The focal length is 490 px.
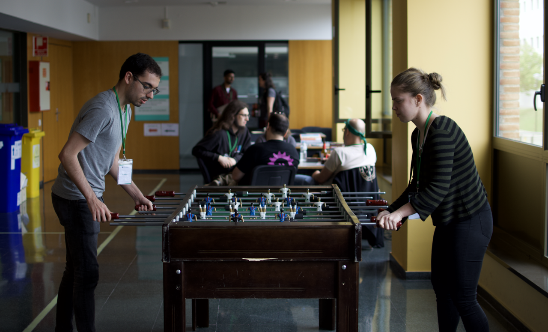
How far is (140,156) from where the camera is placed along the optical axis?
9.38 metres

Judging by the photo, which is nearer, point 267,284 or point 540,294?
point 267,284

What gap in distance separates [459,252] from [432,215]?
19 centimetres

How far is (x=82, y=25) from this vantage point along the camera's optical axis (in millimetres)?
8211

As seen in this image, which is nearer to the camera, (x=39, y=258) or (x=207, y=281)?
(x=207, y=281)

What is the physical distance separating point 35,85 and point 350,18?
479cm

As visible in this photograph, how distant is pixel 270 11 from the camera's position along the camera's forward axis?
29.4 feet

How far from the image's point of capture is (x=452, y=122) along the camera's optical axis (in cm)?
202

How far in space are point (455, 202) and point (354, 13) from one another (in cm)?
473

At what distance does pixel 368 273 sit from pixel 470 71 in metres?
1.70

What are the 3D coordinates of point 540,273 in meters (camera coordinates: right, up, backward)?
(1.50, -0.60, -2.74)

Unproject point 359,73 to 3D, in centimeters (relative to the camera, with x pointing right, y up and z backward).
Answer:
(116, 126, -662)

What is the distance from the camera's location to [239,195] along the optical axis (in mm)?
2947

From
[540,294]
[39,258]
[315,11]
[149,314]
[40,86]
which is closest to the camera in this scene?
[540,294]

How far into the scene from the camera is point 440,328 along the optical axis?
226 cm

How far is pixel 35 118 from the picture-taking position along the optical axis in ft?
24.8

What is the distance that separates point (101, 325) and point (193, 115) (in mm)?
6691

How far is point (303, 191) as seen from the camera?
288 cm

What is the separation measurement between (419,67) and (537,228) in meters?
1.31

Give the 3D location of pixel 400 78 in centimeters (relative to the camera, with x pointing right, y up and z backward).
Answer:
(54, 38, -209)

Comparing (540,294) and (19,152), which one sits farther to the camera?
(19,152)

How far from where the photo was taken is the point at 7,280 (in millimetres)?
3621

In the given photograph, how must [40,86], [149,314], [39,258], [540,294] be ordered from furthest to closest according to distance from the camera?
[40,86], [39,258], [149,314], [540,294]
